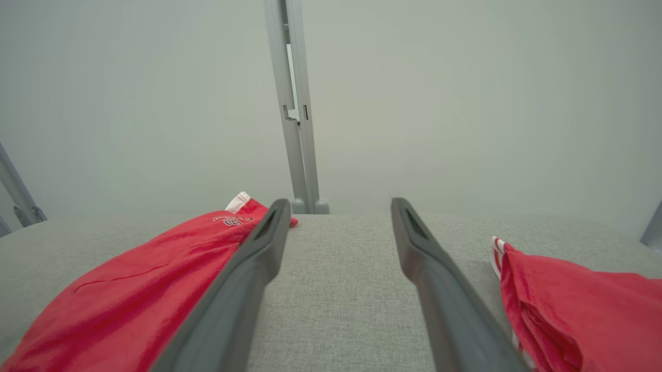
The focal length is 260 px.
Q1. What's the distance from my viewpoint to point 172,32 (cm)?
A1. Looks like 59.9 centimetres.

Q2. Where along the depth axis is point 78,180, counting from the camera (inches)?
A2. About 32.1 inches.

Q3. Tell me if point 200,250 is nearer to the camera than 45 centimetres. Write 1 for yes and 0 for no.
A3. 1

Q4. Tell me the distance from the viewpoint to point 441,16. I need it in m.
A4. About 0.514 metres from the camera.

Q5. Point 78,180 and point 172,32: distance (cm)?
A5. 61.3 centimetres

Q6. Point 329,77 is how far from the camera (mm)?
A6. Somewhere near 593 millimetres.

